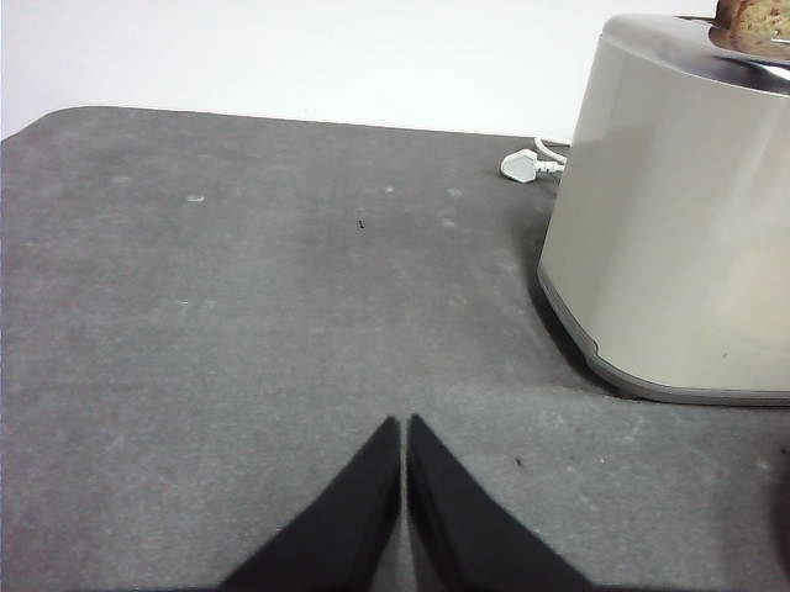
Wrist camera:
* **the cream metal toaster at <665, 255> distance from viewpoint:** 26.8 centimetres
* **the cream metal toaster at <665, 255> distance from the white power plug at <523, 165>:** 34.8 centimetres
